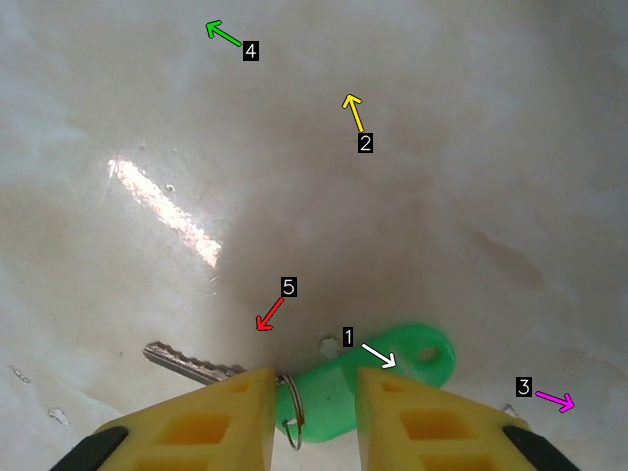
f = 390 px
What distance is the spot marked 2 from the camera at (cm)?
About 7.5 centimeters from the camera.
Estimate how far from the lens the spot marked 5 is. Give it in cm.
Estimated at 9.5 centimeters.
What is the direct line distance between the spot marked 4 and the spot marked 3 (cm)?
Best guess: 12.3 centimeters.
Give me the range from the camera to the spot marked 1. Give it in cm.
That's 9.2 centimeters.
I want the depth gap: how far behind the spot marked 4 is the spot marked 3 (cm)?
By about 2.7 centimeters.
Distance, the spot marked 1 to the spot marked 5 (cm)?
I'd say 3.3 centimeters.
